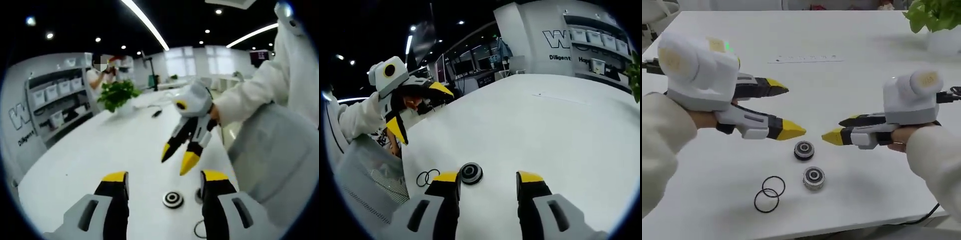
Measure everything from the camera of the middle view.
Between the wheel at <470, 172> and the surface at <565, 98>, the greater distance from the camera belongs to the surface at <565, 98>.
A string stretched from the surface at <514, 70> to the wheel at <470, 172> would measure 240 cm.
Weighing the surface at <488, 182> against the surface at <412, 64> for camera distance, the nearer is the surface at <488, 182>.
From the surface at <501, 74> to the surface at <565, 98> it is 208 cm.
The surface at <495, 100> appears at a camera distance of 49 cm.
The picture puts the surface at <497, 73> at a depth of 217 cm.
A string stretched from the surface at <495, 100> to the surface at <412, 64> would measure 503 cm.
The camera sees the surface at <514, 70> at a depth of 210 cm.
